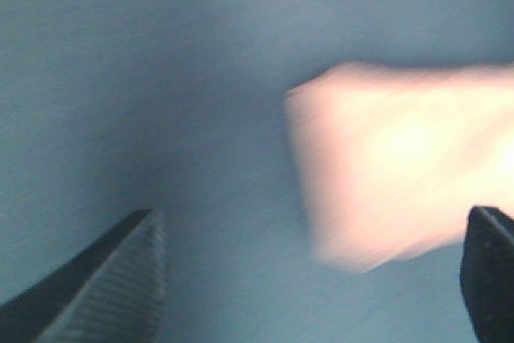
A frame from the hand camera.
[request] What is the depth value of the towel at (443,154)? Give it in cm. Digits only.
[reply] 36.2
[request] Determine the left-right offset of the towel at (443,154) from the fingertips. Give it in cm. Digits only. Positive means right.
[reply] 8.9
